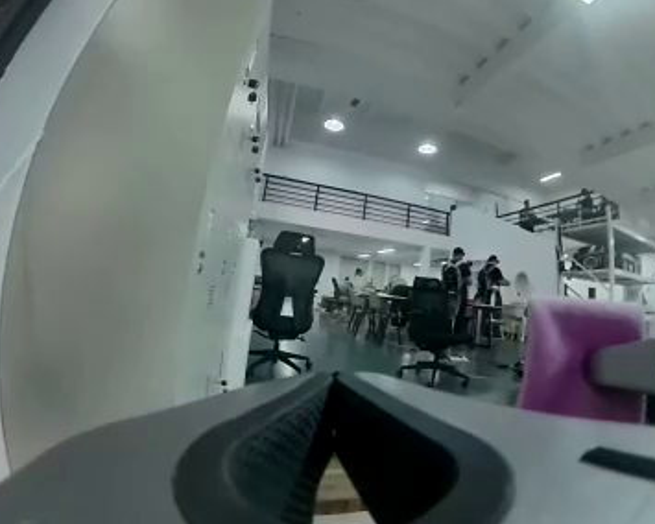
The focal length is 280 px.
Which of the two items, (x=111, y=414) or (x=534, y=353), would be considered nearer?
(x=534, y=353)

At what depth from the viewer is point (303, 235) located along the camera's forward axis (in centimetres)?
225.4

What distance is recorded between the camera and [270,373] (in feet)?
7.599

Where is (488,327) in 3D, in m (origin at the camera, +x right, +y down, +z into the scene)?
(2.655, 1.130, 4.248)

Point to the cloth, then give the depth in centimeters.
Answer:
(572, 353), 14.8 centimeters

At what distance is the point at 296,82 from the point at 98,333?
7.205ft

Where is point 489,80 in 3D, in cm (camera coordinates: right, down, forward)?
(125.4, -137.3, 169.0)

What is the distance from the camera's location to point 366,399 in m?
0.089

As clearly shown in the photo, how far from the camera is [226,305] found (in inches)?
41.43

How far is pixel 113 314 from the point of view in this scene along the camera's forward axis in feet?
1.460

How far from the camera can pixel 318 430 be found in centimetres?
10.0

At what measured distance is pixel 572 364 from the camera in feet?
0.479

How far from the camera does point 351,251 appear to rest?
5.520m

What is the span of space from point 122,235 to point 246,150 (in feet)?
1.713

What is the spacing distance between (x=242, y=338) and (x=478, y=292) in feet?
13.477

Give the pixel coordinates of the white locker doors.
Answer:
[224,253]

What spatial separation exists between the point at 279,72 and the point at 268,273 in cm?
161.9

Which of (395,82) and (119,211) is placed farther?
(395,82)

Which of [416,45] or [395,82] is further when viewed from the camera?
[395,82]
